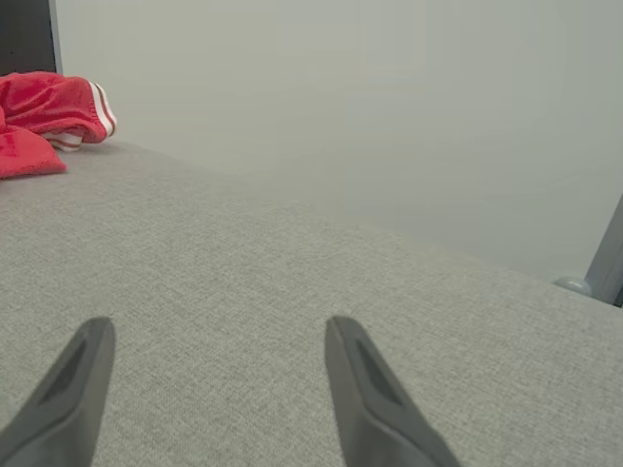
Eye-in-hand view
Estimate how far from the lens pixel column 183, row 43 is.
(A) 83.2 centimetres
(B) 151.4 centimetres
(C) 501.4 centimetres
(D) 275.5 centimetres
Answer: (A)
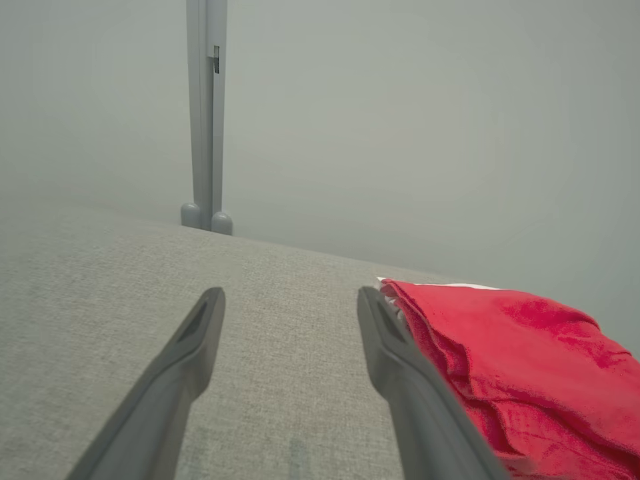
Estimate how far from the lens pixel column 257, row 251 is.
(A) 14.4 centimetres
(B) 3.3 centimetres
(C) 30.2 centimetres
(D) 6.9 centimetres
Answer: (C)
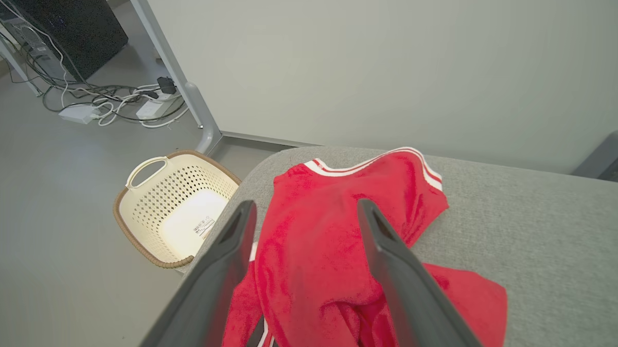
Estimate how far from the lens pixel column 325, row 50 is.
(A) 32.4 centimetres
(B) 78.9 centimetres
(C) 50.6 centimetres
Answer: (C)
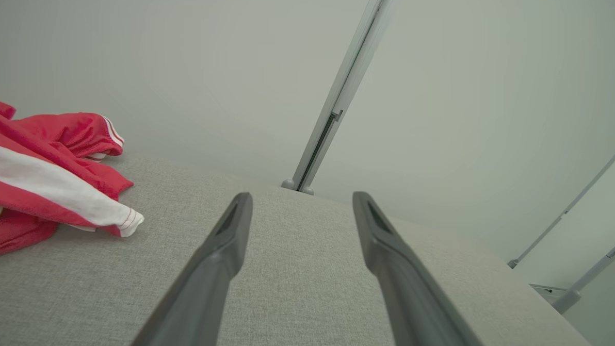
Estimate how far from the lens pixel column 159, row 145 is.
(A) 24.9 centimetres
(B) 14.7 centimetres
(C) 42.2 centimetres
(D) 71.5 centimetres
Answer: (D)
